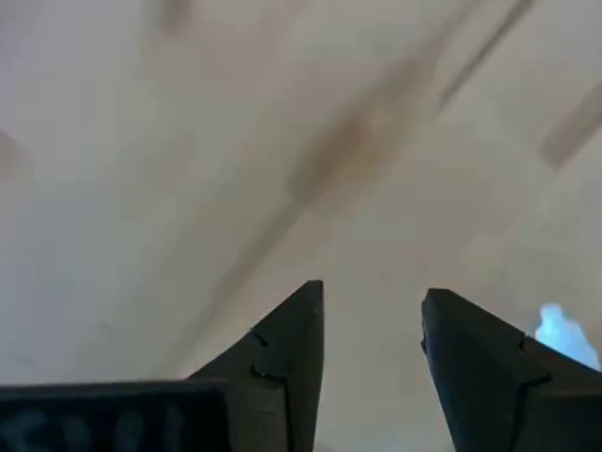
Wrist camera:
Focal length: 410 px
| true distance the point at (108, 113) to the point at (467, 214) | 12.8 cm |
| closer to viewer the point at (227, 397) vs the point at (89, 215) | The point at (227, 397) |
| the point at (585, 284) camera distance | 13.7 cm |
